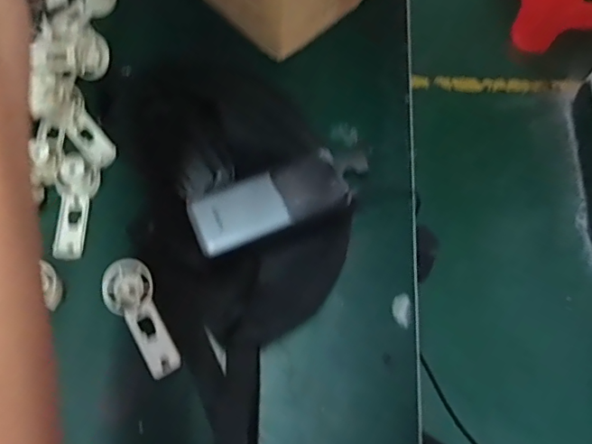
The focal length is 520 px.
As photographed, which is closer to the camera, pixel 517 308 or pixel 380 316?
pixel 380 316

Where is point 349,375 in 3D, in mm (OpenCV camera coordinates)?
(42, 123, 422)

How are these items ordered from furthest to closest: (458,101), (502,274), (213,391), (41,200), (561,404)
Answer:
(458,101), (502,274), (561,404), (41,200), (213,391)

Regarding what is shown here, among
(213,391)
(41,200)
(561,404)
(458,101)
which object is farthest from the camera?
(458,101)

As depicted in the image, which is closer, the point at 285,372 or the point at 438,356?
the point at 285,372

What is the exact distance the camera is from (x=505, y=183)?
1378 millimetres

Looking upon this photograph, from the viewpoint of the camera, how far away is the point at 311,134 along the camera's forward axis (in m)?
0.491

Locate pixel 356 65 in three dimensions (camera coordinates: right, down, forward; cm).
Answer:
(6.3, -16.4, 54.5)

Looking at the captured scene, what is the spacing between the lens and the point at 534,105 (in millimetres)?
1434

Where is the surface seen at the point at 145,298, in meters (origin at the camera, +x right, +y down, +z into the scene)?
(-0.124, 0.063, 0.418)

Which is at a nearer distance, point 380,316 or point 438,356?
point 380,316

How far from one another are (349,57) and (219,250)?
27.2 cm

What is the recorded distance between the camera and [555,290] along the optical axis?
123.4cm

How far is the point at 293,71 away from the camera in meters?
0.533

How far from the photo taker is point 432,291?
1.258 metres

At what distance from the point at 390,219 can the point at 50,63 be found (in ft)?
1.148

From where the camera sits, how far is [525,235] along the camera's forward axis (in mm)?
1305

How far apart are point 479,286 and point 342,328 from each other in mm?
907

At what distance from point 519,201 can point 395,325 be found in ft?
3.390

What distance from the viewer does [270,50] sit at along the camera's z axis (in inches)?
21.00

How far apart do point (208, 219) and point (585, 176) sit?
1223mm

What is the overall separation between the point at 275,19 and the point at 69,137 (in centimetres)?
23.1

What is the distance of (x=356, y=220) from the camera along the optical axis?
0.477 m
